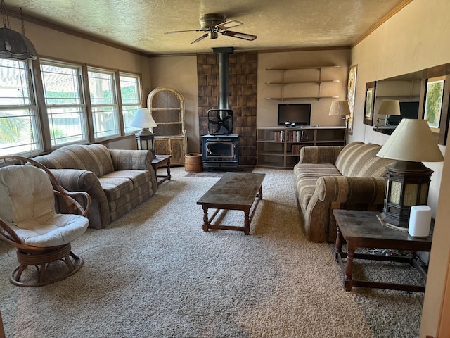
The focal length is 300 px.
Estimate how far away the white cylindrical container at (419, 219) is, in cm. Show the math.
Edge pixels: (420, 205), (420, 238)
True span ≈ 22.3 cm
Apparent span = 238 - 205 = 33 px
Depth = focal length * true span / apparent span = 300 * 22.3 / 33 = 202.7 cm
